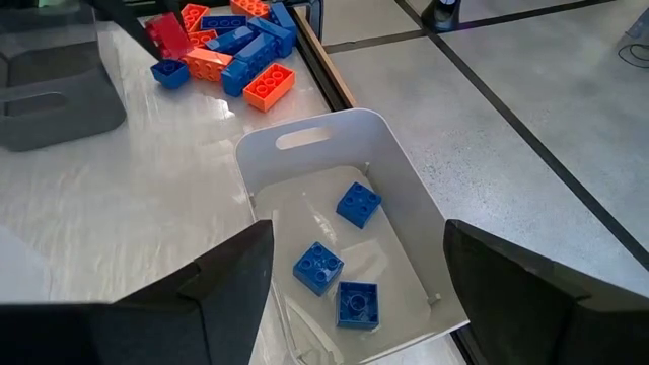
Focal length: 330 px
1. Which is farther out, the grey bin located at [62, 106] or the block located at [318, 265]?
The grey bin.
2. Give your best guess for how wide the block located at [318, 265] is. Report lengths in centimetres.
3.3 cm.
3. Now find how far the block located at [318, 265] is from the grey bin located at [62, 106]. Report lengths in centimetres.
31.4 cm.
